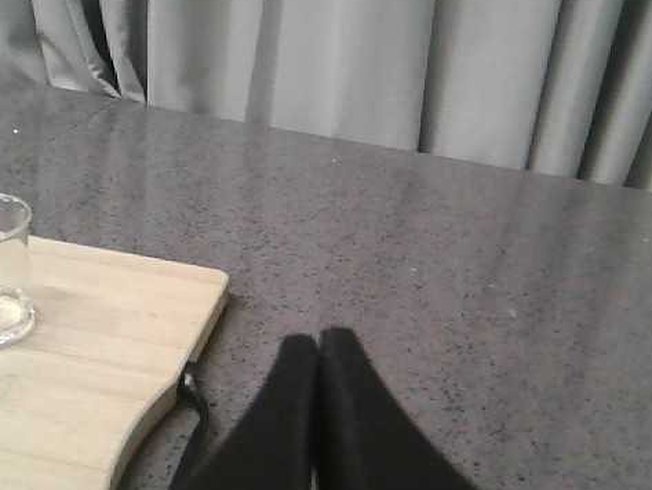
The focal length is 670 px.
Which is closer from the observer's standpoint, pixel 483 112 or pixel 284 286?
pixel 284 286

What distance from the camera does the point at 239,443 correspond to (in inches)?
3.21

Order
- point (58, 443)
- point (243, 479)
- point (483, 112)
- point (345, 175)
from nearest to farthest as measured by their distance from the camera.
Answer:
point (243, 479), point (58, 443), point (345, 175), point (483, 112)

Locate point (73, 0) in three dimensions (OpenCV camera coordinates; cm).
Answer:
(-24.9, -24.1, 65.6)

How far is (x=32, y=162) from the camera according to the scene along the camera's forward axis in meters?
0.550

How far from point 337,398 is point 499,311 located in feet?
1.212

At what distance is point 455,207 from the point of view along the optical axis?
22.87 inches

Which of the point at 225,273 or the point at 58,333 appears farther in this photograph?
the point at 225,273

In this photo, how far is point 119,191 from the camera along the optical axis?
20.68 inches

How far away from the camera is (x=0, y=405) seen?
0.967 ft

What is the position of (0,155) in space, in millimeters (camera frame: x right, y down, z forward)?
(-268, -74, 556)

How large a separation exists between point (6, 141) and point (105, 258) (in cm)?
24.7

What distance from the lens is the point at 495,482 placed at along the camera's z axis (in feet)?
1.043

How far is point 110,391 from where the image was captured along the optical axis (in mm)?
310

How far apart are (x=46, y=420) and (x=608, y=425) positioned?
0.899ft

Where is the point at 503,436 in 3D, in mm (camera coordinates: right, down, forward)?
(88, 95, 345)

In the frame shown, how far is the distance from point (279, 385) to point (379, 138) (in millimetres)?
617

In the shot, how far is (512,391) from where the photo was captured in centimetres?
37.5

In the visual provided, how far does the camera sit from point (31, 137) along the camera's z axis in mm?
595

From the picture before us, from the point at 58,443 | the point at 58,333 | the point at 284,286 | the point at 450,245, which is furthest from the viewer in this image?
the point at 450,245

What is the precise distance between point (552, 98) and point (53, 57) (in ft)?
1.713

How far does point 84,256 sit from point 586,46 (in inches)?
19.07

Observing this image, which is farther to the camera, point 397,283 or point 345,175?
point 345,175
